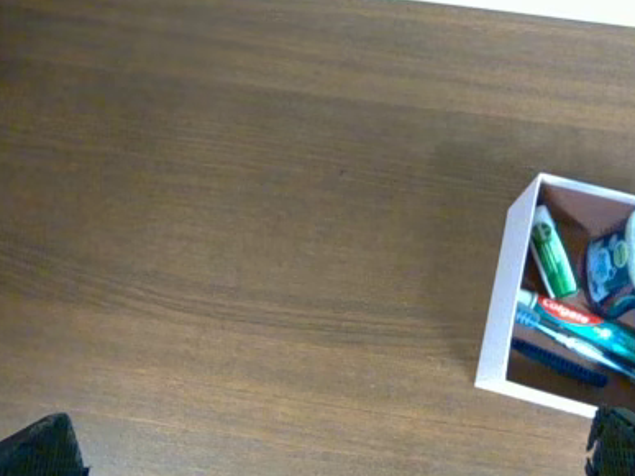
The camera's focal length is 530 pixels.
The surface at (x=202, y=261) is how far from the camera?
approximately 55.9 centimeters
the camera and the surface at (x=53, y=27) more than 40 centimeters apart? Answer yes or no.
yes
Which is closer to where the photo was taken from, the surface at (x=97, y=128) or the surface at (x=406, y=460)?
the surface at (x=406, y=460)
